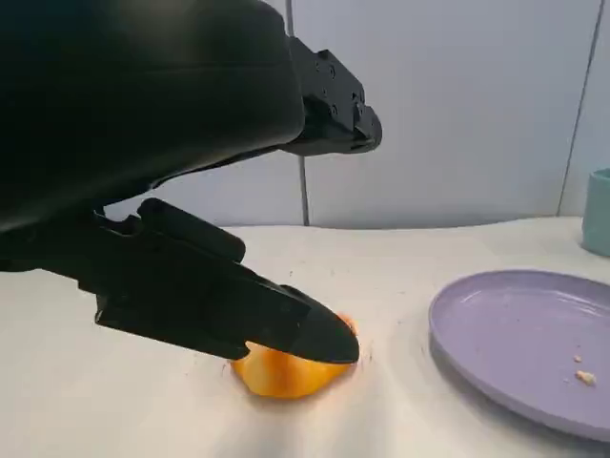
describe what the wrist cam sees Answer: A black gripper reaches in from the left, with its lower finger in front of a yellow-orange object. A round purple item with a few crumbs on it is at the right, and part of a teal item shows at the right edge. Everything is on a light surface with a pale backdrop.
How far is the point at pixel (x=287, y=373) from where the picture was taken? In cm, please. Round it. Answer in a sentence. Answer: As far as I can tell, the point at pixel (x=287, y=373) is 28 cm from the camera.
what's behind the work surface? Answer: A pale wall with thin dark seams
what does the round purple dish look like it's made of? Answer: Probably plastic
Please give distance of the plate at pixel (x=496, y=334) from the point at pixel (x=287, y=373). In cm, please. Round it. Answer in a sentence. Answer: The distance separating the plate at pixel (x=496, y=334) and the point at pixel (x=287, y=373) is roughly 19 cm.
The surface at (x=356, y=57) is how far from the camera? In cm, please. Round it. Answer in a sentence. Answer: Looking through the camera, the surface at (x=356, y=57) is about 51 cm away.
